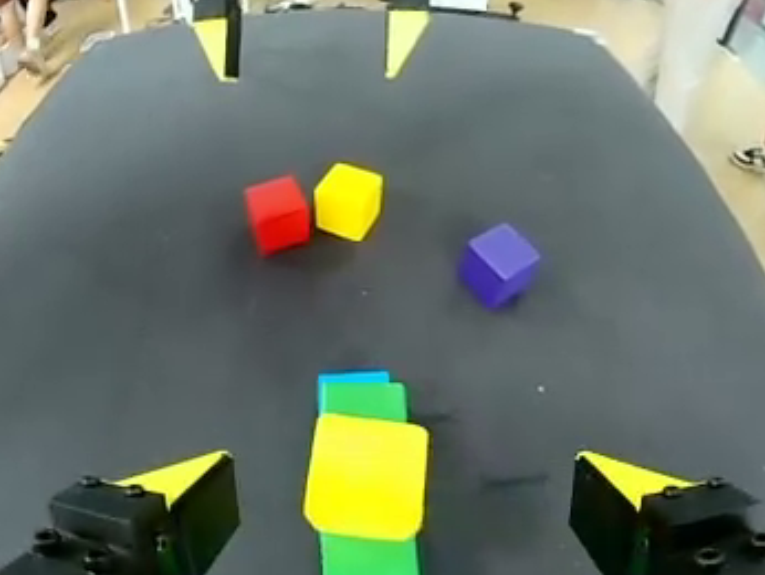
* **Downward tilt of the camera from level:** 53°
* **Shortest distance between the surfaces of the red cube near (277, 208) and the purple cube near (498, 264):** 3.5 in
